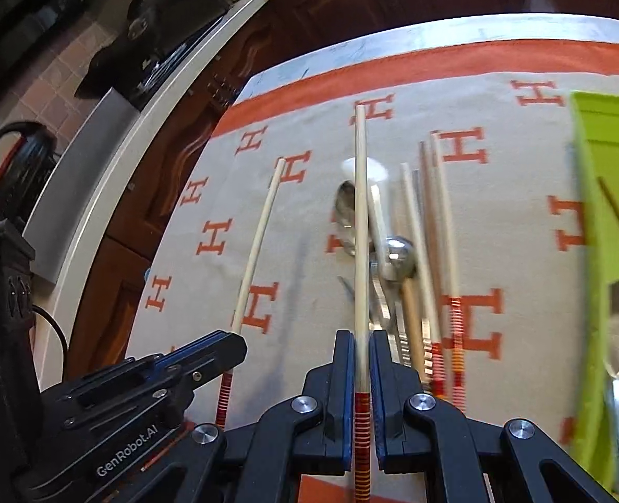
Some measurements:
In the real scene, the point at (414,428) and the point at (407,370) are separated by 2.4 centimetres, point to point.
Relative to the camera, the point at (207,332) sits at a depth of 29.5 centimetres.
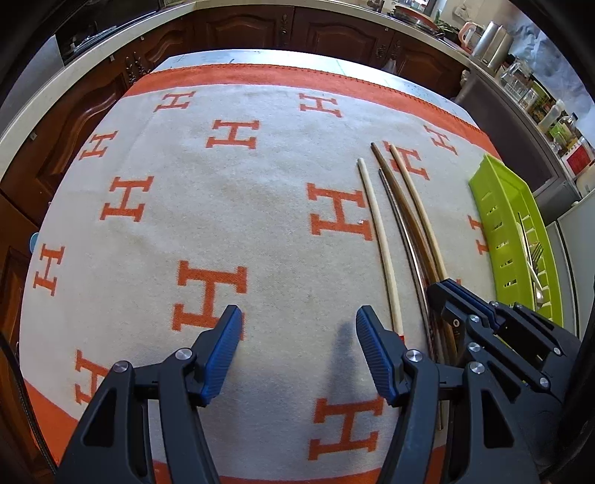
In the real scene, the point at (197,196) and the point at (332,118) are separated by 16.4 centimetres, point to point.
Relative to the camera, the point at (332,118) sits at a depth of 21.5 centimetres.
